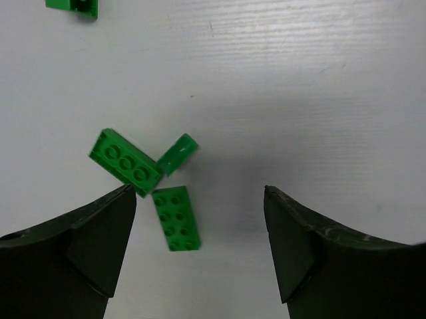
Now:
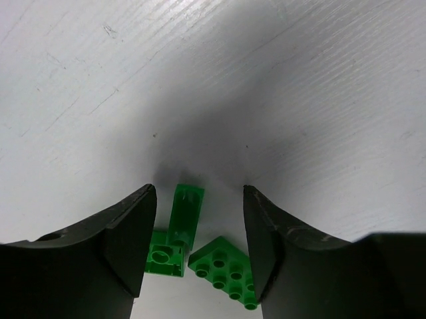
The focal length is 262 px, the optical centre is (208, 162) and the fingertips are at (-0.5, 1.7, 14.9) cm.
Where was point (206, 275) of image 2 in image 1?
[160, 205]
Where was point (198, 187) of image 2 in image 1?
[195, 143]
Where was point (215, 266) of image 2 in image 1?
[170, 201]
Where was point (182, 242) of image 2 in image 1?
[163, 171]
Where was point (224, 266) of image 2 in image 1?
[176, 204]
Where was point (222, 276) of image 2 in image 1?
[168, 213]
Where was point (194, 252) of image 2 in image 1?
[161, 188]
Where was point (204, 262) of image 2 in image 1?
[164, 196]
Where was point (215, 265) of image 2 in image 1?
[171, 200]
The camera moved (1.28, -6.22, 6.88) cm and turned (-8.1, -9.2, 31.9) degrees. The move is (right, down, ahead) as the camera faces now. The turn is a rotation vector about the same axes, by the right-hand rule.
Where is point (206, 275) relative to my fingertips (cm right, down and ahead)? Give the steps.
In image 1: (160, 205)
Lens distortion: small
Corrected for the turn = (160, 205) rotated by (8.1, 9.2, -31.9) degrees = (220, 176)
Shift in y = 176 - 275 = -99 px
Pixels from centre = 176 - 162 = 14 px
Depth = (focal length × move down - pixels from centre × move ahead) / shift = (262 × (-6.22) - 14 × 6.88) / (-99) = (-1629.64 - 96.32) / (-99) = -1725.96 / (-99) = 17.4 cm
Right of the camera = (x - centre x) × depth / focal length = (206 - 208) × 17.4 / 262 = -0.1 cm
Down from the camera = (y - centre y) × depth / focal length = (275 - 162) × 17.4 / 262 = 7.5 cm
Offset = (right, down, depth) - fingertips = (-0.1, 7.5, 17.4) - (-0.5, 1.7, 14.9) = (0.4, 5.8, 2.5) cm
Is that point where the fingertips would close? no
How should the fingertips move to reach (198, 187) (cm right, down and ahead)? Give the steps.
In image 1: (195, 143)
Lens distortion: small
Corrected for the turn = (195, 143) rotated by (8.1, 9.2, -31.9) degrees = (217, 105)
Shift in y = 105 - 187 = -82 px
Pixels from centre = 105 - 162 = -57 px
Depth = (focal length × move down - pixels from centre × move ahead) / shift = (262 × (-6.22) - (-57) × 6.88) / (-82) = (-1629.64 - (-392.16)) / (-82) = -1237.48 / (-82) = 15.1 cm
Right of the camera = (x - centre x) × depth / focal length = (198 - 208) × 15.1 / 262 = -0.6 cm
Down from the camera = (y - centre y) × depth / focal length = (187 - 162) × 15.1 / 262 = 1.4 cm
Offset = (right, down, depth) - fingertips = (-0.6, 1.4, 15.1) - (-0.5, 1.7, 14.9) = (-0.1, -0.3, 0.2) cm
Is that point where the fingertips would close? yes
